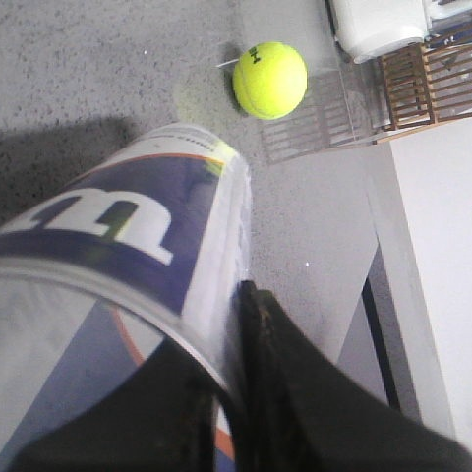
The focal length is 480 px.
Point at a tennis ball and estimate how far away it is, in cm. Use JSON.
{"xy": [269, 73], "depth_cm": 40.2}
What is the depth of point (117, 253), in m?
0.10
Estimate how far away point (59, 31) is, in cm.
23.9
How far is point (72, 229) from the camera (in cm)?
10.2
